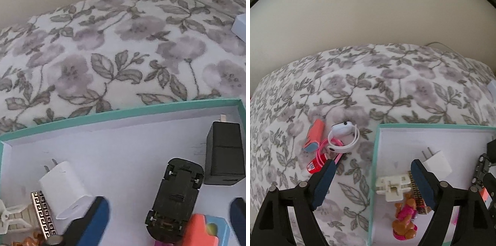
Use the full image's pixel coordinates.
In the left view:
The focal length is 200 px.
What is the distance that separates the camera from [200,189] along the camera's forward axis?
17.9cm

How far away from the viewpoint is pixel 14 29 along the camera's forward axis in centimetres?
39.0

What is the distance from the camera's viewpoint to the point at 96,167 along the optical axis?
0.692 ft

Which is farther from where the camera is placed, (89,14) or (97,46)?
(89,14)

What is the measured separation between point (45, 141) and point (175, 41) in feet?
0.723

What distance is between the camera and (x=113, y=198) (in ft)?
0.636

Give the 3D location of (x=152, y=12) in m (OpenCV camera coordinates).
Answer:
(0.041, -0.191, 0.309)

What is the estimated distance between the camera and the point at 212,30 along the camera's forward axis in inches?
10.60

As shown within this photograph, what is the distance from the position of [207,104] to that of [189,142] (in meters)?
0.044

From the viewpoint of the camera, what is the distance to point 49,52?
0.312 meters

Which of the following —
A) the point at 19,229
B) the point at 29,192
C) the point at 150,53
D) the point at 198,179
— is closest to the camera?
the point at 198,179

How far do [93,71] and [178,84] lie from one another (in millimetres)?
115

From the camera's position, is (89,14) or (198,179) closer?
(198,179)

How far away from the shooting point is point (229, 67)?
9.25 inches

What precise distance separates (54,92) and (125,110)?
0.126 meters

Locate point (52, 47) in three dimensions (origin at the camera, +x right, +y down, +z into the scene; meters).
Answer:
(-0.125, -0.129, 0.317)

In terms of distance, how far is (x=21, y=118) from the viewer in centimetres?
25.5
